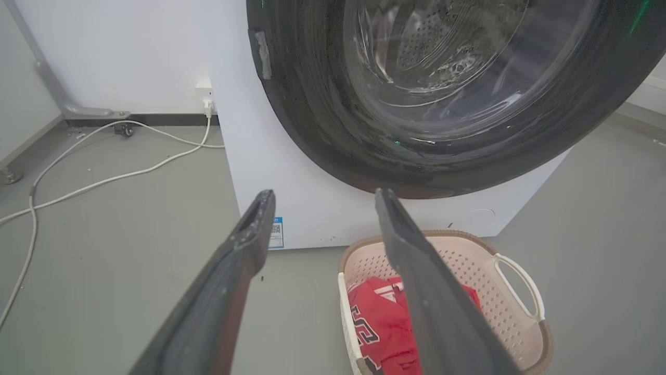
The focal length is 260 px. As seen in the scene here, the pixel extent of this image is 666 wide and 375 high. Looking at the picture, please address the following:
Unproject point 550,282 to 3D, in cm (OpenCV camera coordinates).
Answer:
(52.8, 24.9, 59.3)

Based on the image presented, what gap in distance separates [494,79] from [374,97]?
184mm

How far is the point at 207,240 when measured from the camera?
0.62 metres

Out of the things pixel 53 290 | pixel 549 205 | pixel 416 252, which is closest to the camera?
pixel 416 252

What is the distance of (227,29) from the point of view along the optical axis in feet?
0.89

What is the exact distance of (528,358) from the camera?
356 millimetres

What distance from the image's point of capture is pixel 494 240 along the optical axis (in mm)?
677

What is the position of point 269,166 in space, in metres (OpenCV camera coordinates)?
(-0.099, -0.020, 0.405)

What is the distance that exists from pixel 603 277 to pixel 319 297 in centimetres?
71.6

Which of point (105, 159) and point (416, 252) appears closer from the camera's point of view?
point (416, 252)

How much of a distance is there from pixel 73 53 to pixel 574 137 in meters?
1.30

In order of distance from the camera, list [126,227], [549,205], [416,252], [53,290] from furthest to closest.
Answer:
[549,205] > [126,227] > [53,290] > [416,252]

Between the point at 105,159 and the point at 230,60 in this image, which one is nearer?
the point at 230,60

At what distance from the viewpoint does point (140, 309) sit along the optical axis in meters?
0.49

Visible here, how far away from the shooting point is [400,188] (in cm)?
40.9

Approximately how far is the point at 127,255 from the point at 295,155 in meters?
0.51

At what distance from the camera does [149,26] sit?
0.76 m

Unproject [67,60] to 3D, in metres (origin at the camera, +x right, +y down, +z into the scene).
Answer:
(-0.863, -0.387, 0.782)

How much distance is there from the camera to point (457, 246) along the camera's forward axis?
0.50 m

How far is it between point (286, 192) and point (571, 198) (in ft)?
3.12

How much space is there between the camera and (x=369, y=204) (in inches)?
19.54

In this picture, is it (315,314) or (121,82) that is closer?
(315,314)

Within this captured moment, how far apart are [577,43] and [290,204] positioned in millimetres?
473
